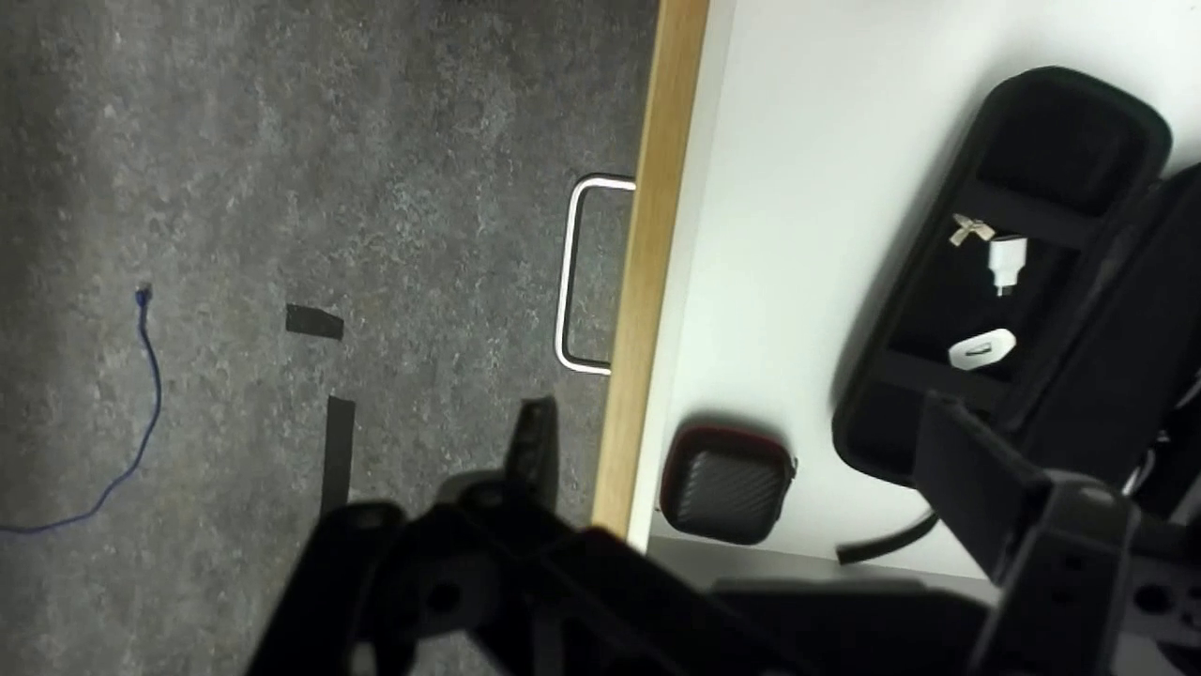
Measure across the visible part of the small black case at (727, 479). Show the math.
True size ~ 7.3 cm
Endpoints: (714, 539), (738, 429)
Apparent size = sqrt((738 - 714)**2 + (539 - 429)**2) = 113 px
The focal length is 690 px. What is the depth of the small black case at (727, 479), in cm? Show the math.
Distance from the camera = focal length * true size / apparent size = 690 * 7.3 / 113 = 44.6 cm
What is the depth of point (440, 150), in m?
1.087
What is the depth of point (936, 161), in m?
0.386
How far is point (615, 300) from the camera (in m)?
1.141
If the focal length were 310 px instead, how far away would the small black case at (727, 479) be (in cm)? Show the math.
Distance from the camera = focal length * true size / apparent size = 310 * 7.3 / 113 = 20.0 cm
